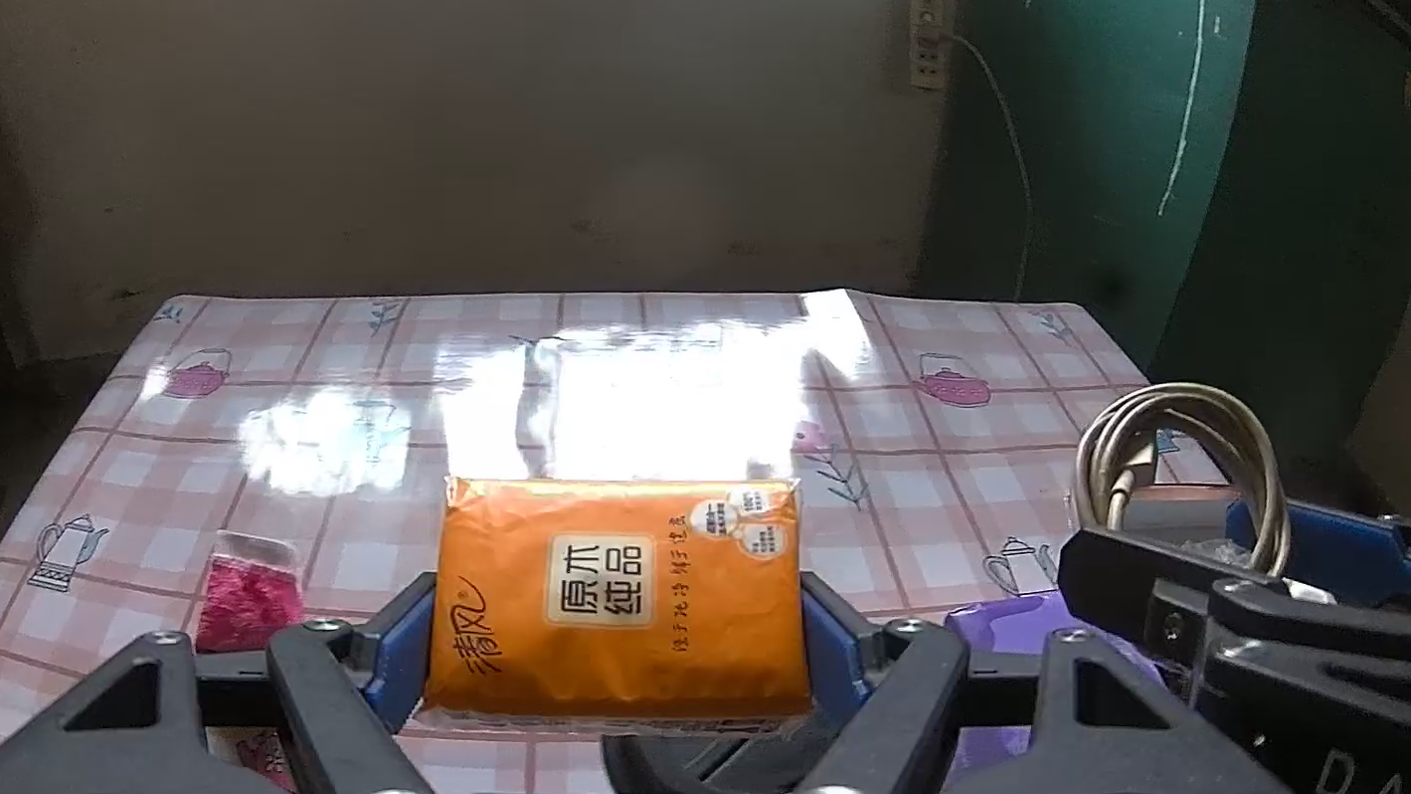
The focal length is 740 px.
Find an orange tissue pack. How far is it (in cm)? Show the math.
Location: (619, 599)
Opposite edges: (436, 602), (800, 606)
Size in the image = sqrt((800 - 436)**2 + (606 - 602)**2) = 364 px
Physical size ~ 6.5 cm
Depth = focal length * physical size / size in the image = 740 * 6.5 / 364 = 13.2 cm
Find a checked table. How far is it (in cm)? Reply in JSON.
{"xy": [523, 378], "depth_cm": 51.6}
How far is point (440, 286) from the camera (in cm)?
117.8
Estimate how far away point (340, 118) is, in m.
0.978
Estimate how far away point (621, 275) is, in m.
1.221
